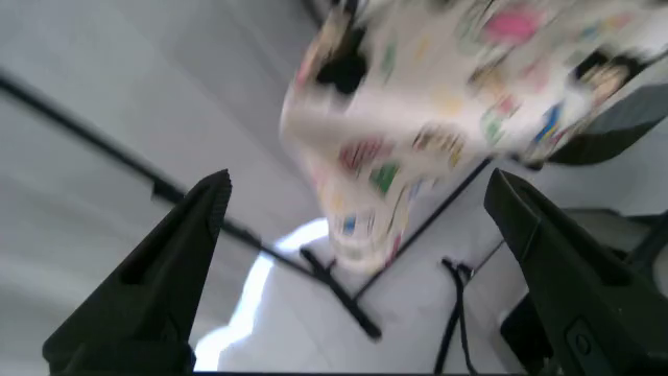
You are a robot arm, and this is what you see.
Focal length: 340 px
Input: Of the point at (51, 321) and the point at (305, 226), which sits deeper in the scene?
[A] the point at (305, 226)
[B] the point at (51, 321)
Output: A
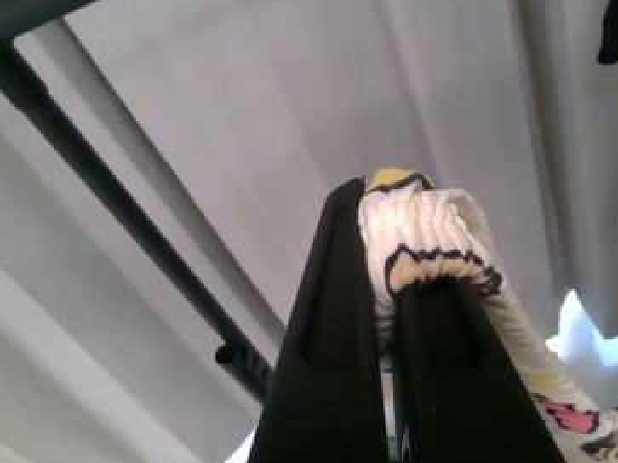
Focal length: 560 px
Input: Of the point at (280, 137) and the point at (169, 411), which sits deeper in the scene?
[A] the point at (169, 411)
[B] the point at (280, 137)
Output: A
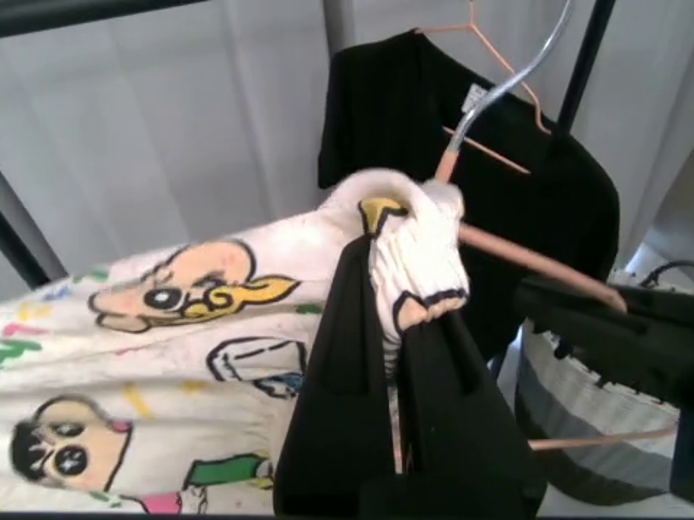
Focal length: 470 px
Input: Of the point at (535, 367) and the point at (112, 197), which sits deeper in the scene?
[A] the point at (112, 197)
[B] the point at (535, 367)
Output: B
